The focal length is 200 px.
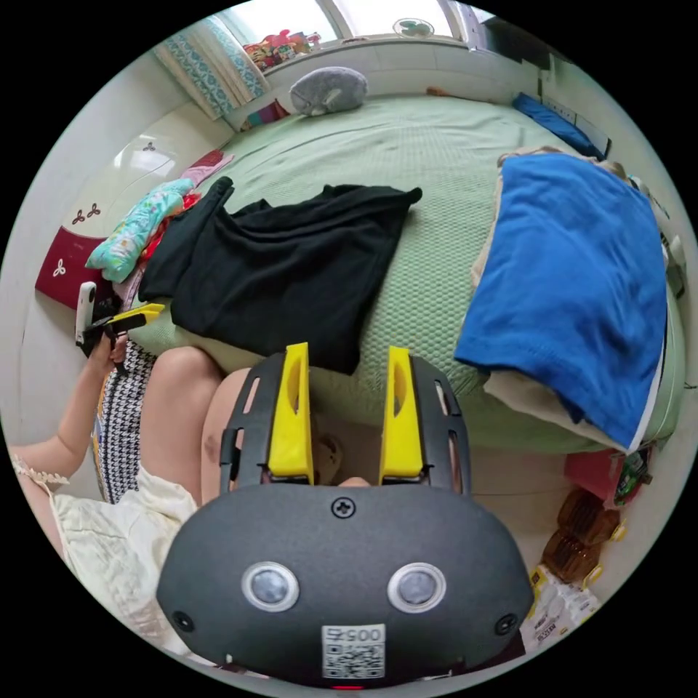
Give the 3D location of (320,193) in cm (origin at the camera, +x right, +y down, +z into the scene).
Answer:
(-5.5, -28.3, 29.4)

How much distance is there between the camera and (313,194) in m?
0.31

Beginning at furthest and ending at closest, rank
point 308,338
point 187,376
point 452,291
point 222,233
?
point 222,233 > point 187,376 > point 308,338 > point 452,291

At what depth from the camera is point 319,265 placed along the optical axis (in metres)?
0.24

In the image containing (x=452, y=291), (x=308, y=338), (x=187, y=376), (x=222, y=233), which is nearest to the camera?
(x=452, y=291)

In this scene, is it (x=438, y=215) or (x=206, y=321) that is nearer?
(x=438, y=215)

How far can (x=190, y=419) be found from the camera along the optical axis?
25.1 cm

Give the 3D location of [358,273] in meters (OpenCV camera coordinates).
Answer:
(0.009, -0.091, 0.223)

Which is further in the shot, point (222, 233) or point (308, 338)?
point (222, 233)

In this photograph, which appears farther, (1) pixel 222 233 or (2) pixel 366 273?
(1) pixel 222 233

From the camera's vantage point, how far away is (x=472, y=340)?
11.4 centimetres

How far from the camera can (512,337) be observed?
0.09 meters

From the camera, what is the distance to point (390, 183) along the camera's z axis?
0.848 feet

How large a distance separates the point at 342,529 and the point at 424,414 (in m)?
0.05

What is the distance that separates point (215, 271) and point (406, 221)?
34.1 centimetres

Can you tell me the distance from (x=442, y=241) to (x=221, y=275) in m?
0.36

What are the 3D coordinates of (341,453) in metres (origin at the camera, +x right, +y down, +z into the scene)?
(-0.032, 0.327, 0.608)

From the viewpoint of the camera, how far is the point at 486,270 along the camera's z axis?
0.407 feet

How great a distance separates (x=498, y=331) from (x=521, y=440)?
17.7cm

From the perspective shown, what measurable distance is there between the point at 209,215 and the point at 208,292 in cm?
27.7

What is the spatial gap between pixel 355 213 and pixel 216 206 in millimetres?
450

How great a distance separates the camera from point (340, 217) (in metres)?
0.25

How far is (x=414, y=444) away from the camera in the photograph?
0.216 feet
